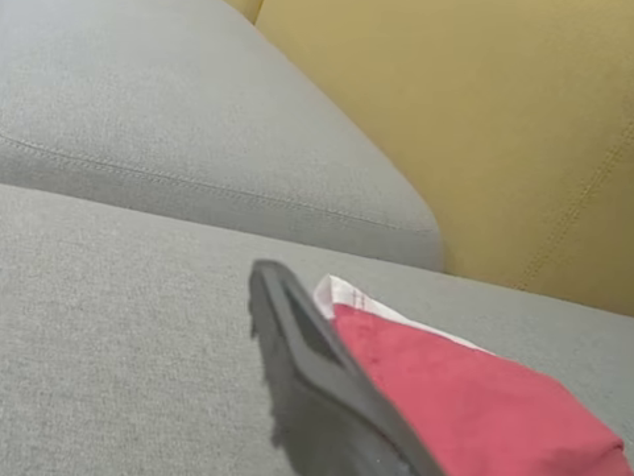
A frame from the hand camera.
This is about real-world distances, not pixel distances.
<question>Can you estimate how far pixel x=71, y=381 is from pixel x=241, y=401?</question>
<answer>Roughly 8.2 cm</answer>
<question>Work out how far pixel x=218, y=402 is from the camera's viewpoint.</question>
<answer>Roughly 30.0 cm</answer>
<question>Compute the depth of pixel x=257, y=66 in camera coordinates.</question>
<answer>Roughly 100.7 cm</answer>
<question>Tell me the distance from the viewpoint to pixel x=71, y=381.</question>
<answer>Roughly 27.0 cm</answer>
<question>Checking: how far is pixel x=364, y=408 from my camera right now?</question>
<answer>Roughly 8.0 cm</answer>
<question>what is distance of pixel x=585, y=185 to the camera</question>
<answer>Roughly 74.4 cm</answer>
